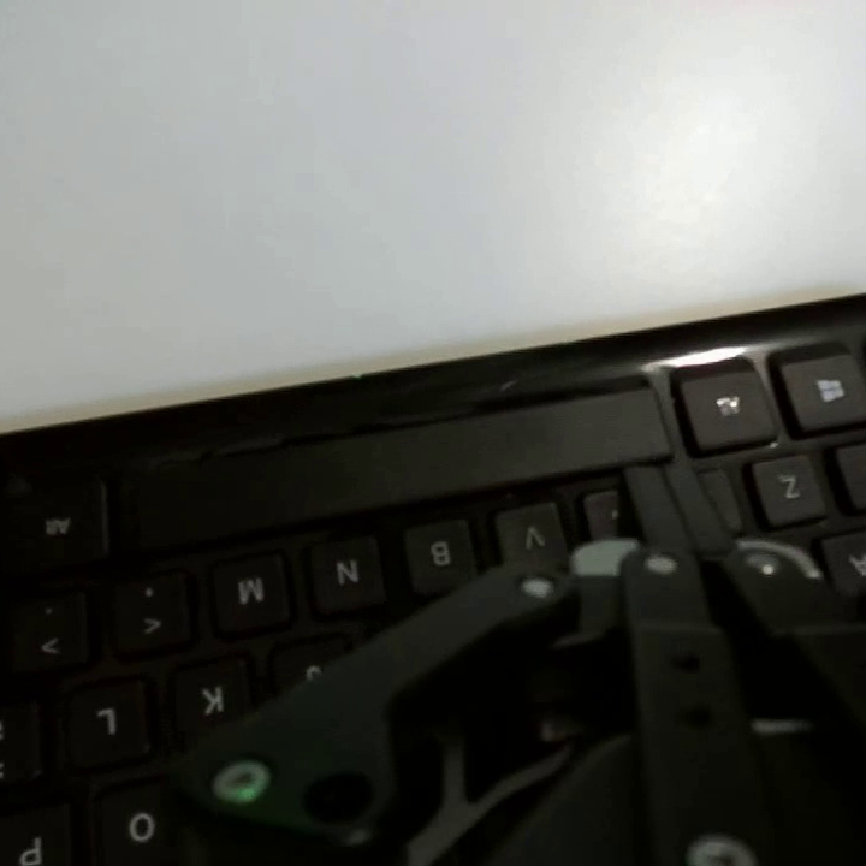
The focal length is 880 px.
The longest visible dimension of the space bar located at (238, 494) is 11.1 centimetres.
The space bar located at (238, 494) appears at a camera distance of 17.9 centimetres.
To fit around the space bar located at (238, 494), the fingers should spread 1.6 centimetres.
